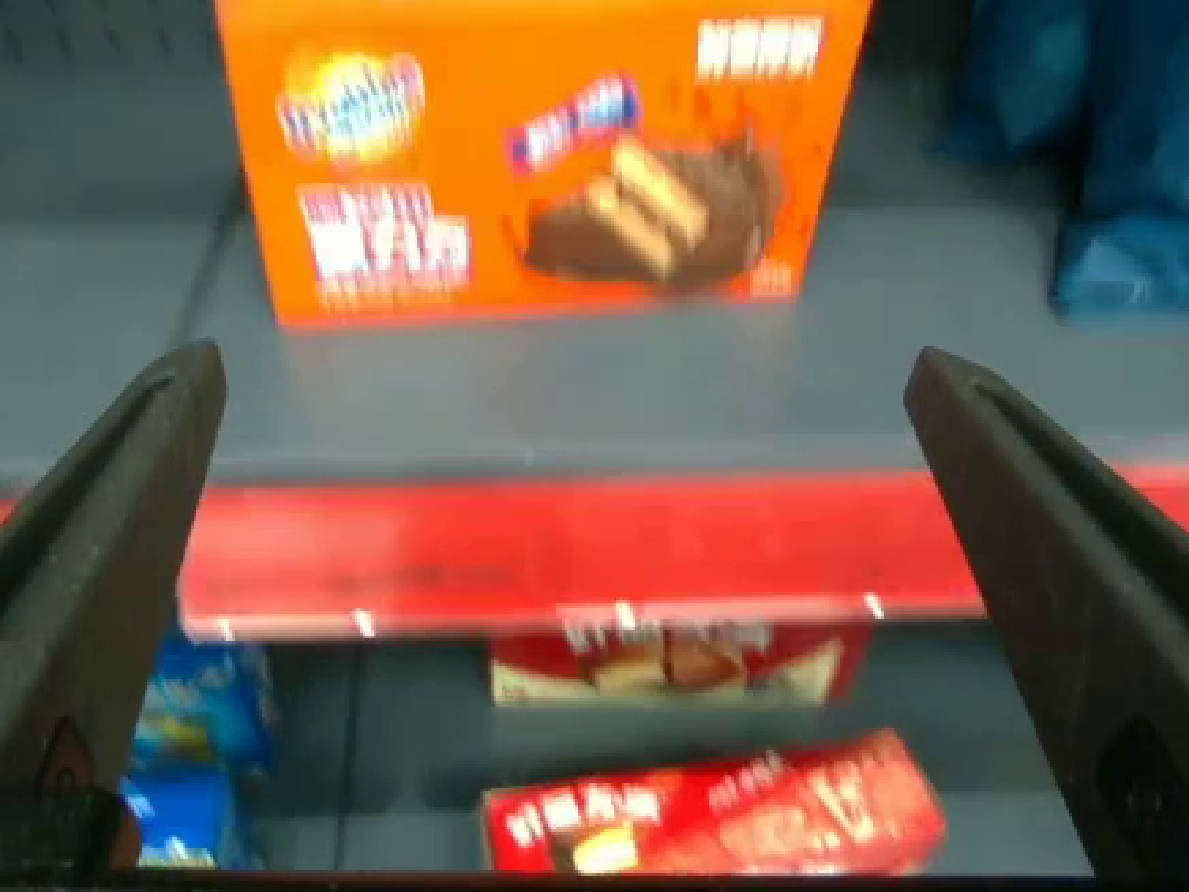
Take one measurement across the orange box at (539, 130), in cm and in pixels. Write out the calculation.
Actual span: about 21.4 cm
Opposite edges: (242, 140), (842, 120)
Span in pixels = sqrt((842 - 242)^2 + (140 - 120)^2) = 600 px
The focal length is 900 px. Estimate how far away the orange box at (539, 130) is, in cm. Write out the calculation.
Distance = focal length * actual span / span in pixels = 900 * 21.4 / 600 = 32.1 cm
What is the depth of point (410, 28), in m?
0.287
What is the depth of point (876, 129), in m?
0.438
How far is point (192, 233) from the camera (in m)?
0.359
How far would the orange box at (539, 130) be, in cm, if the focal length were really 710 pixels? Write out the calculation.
Distance = focal length * actual span / span in pixels = 710 * 21.4 / 600 = 25.3 cm
